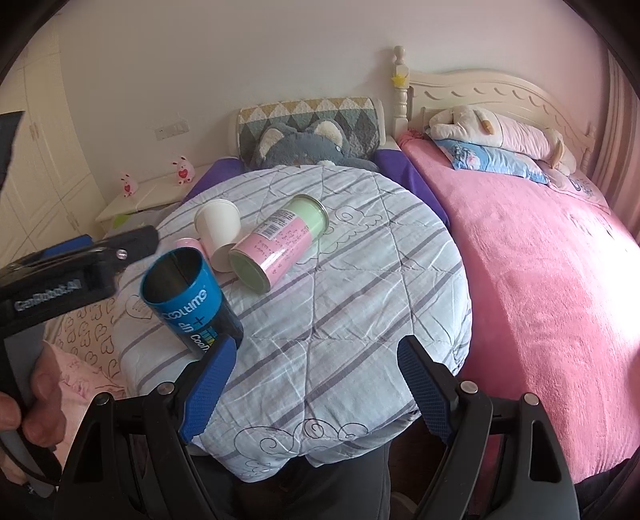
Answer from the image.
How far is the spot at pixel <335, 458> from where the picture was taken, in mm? 272
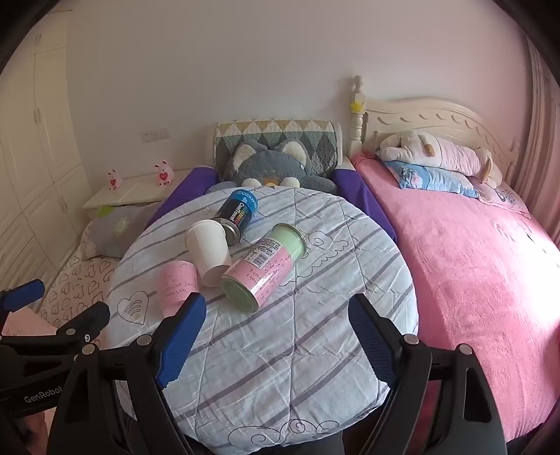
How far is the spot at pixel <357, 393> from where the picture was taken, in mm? 189
